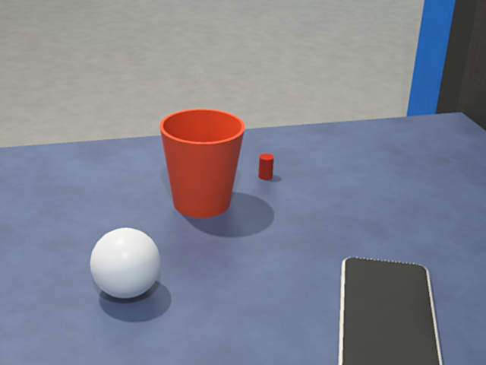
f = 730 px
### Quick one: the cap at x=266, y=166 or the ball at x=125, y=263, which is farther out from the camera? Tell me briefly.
Probably the cap.

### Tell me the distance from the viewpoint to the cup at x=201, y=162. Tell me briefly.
The camera is 67.7cm from the cup at x=201, y=162.

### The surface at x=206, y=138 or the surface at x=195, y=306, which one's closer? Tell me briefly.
The surface at x=195, y=306, I think.

